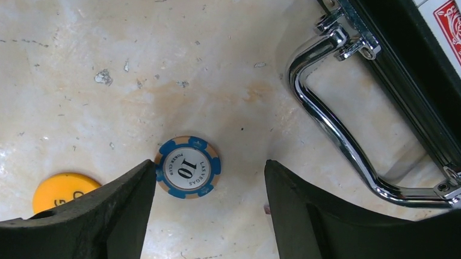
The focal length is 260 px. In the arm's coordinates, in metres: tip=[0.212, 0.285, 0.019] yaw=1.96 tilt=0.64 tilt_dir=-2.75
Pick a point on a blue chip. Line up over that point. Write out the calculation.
Blue chip: pixel (188, 166)
Spot straight below the gripper: (211, 161)
Error right in the picture ≈ -0.013 m
Error up in the picture ≈ -0.003 m
Picture right, in the arm's axes = (cos(yaw), sin(yaw)) = (cos(1.96), sin(1.96)) = (-0.379, 0.925)
Picture up, in the arm's axes = (-sin(yaw), cos(yaw)) = (-0.925, -0.379)
Move = error right × picture right + error up × picture up = -0.013 × (-0.379, 0.925) + (-0.003) × (-0.925, -0.379) = (0.008, -0.011) m
Goal = tip + move = (0.212, 0.285) + (0.008, -0.011) = (0.220, 0.274) m
Length of the move = √(0.008² + (-0.011)²) = 0.014 m
Lined up before moving (within 0.02 m)? 0.014 < 0.02, so yes
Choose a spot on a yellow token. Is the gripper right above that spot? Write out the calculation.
Yellow token: pixel (62, 190)
Spot straight below the gripper: (211, 161)
Error right in the picture ≈ -0.091 m
Error up in the picture ≈ -0.019 m
Picture right, in the arm's axes = (cos(yaw), sin(yaw)) = (cos(1.96), sin(1.96)) = (-0.379, 0.925)
Picture up, in the arm's axes = (-sin(yaw), cos(yaw)) = (-0.925, -0.379)
Move = error right × picture right + error up × picture up = -0.091 × (-0.379, 0.925) + (-0.019) × (-0.925, -0.379) = (0.052, -0.077) m
Goal = tip + move = (0.212, 0.285) + (0.052, -0.077) = (0.264, 0.208) m
Length of the move = √(0.052² + (-0.077)²) = 0.093 m
Lined up (within 0.02 m)? 0.093 ≥ 0.02, so no
